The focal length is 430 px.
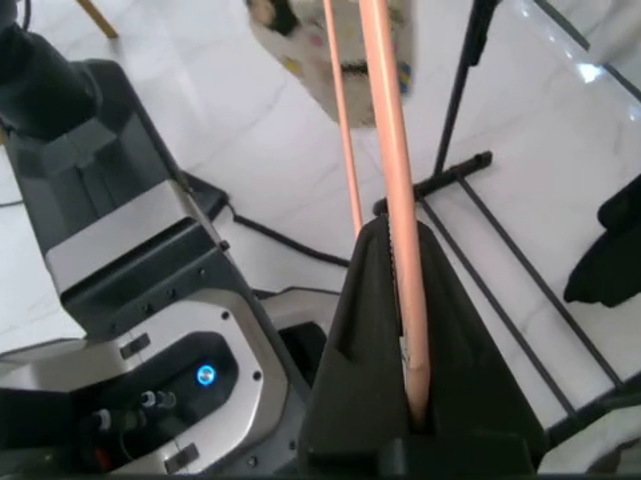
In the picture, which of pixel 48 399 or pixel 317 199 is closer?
pixel 48 399

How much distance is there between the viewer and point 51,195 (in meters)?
0.458

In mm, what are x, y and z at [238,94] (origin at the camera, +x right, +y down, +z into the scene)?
(-271, -493, 1487)

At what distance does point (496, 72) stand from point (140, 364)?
148.4cm

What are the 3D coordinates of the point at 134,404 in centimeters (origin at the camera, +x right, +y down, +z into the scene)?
(-15.5, 13.9, 37.5)

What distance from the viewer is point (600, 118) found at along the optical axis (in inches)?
52.60

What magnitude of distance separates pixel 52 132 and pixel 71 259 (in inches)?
5.66

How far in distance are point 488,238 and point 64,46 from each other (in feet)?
5.439

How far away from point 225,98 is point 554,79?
1.133 meters

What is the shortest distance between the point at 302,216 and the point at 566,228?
2.497ft

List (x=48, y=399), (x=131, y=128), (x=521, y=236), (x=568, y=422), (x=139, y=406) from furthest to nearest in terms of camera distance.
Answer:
(x=521, y=236), (x=568, y=422), (x=131, y=128), (x=139, y=406), (x=48, y=399)

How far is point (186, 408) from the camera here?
14.78 inches

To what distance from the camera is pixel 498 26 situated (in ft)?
5.050

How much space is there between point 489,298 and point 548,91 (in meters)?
0.798

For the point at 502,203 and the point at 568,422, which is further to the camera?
the point at 502,203

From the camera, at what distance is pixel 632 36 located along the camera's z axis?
4.150ft

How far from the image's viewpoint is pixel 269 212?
128.7 centimetres

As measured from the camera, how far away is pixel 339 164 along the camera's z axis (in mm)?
1331

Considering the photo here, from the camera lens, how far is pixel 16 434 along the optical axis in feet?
0.875

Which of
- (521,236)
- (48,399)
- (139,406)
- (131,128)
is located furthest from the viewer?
(521,236)

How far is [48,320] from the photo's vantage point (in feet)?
3.838

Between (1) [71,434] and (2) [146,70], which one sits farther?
(2) [146,70]

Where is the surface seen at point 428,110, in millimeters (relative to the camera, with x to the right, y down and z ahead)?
(359, -429, 1401)
